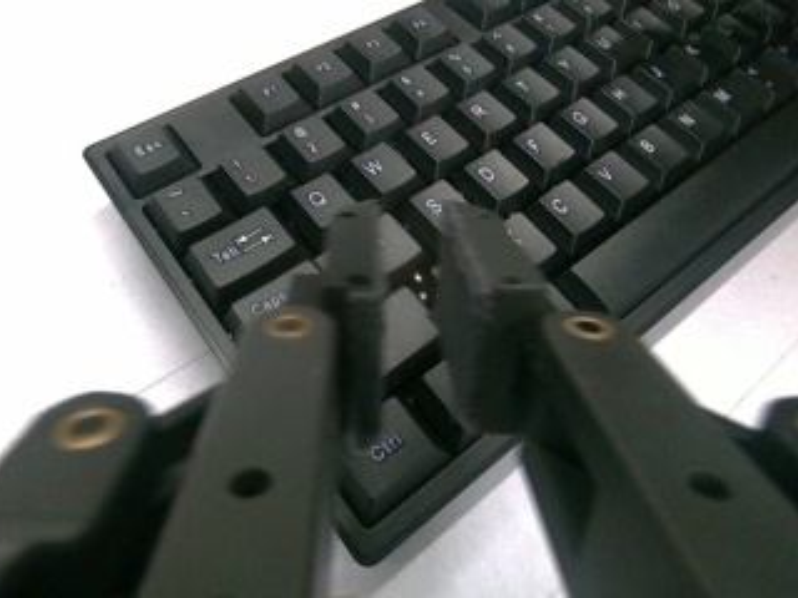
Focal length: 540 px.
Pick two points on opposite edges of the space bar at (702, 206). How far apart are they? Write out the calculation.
True size ≈ 1.7 cm
Edge pixels: (684, 183), (722, 232)
Size in pixels = √((722 − 684)² + (232 − 183)²) = 62 px
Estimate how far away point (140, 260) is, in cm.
14.9
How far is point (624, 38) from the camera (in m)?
0.181
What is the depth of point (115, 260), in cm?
14.8
